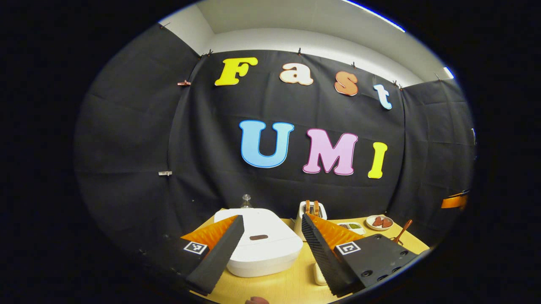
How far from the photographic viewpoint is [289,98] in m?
0.797

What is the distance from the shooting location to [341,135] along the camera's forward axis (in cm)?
76.1

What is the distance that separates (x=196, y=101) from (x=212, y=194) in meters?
0.746

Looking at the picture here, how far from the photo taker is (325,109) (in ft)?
2.553

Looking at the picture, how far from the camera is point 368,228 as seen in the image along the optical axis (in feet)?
1.718

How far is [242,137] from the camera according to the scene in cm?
80.2

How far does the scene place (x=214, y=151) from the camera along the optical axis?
796 millimetres

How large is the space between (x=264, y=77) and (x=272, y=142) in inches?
20.78

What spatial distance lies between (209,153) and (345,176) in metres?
0.873

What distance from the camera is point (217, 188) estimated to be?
0.803 meters

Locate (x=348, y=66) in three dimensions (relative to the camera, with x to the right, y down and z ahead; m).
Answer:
(0.651, -0.845, 0.757)

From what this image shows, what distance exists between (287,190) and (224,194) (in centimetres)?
40.8

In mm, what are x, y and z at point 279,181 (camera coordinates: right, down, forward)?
(49, 182, 803)

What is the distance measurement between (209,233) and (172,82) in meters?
1.049

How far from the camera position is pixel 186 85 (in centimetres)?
75.6

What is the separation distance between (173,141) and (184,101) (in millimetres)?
349

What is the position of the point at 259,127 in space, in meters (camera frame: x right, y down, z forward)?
(-0.074, -0.191, 0.801)

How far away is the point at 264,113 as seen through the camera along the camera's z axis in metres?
0.802
